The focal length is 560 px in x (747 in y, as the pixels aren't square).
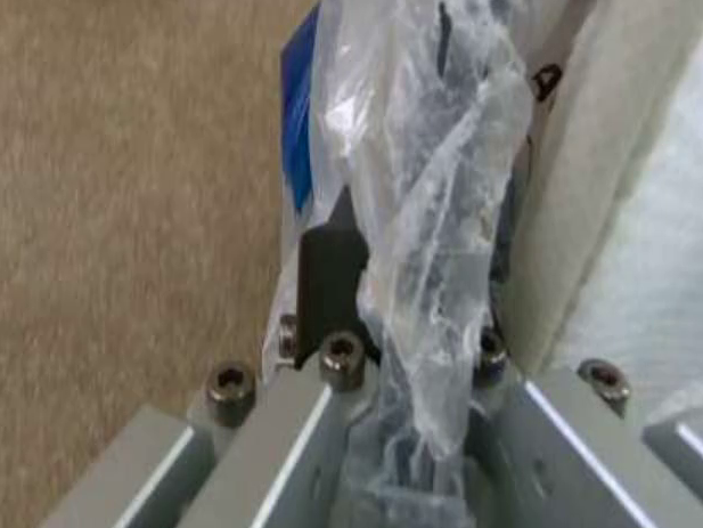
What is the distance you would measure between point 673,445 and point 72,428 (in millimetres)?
345

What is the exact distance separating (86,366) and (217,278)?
0.320 ft

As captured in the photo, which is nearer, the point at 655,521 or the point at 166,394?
the point at 655,521

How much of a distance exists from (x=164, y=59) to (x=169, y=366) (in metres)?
0.203

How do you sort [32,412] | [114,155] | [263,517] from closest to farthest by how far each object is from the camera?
1. [263,517]
2. [32,412]
3. [114,155]

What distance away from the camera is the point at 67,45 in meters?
0.434

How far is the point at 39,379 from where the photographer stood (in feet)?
1.138

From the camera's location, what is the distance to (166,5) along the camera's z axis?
0.474 metres

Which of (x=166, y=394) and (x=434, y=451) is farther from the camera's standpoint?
(x=166, y=394)

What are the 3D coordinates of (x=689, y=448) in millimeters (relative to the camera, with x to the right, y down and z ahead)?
(46, 19, 79)

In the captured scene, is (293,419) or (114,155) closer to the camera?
(293,419)

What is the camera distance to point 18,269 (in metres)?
0.365

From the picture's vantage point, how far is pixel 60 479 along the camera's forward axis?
1.076ft

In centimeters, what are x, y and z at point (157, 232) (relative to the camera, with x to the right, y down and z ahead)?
(-14.4, -1.8, 40.2)

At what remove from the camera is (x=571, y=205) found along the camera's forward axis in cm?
10.7

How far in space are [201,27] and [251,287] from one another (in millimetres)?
195

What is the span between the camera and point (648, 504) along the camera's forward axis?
70mm

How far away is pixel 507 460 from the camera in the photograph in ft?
0.319

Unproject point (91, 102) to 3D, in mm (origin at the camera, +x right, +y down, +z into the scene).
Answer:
(-207, -97, 423)

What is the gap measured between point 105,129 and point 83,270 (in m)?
0.092

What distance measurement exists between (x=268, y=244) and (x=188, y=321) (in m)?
0.073

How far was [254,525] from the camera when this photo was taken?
6.7cm

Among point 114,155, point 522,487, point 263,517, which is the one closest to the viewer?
point 263,517
